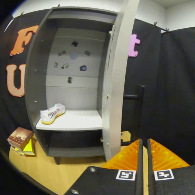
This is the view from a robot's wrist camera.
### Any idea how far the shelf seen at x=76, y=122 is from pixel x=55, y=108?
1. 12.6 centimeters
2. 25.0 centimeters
1

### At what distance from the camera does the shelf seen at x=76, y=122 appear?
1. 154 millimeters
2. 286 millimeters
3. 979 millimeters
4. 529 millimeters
4

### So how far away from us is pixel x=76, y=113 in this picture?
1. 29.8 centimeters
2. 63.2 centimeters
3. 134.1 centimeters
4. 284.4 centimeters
2

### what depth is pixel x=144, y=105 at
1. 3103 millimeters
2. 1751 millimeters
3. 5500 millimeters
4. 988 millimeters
4

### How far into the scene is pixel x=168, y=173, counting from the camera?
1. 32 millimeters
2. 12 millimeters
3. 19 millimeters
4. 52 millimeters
4

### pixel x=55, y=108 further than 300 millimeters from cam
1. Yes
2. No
1

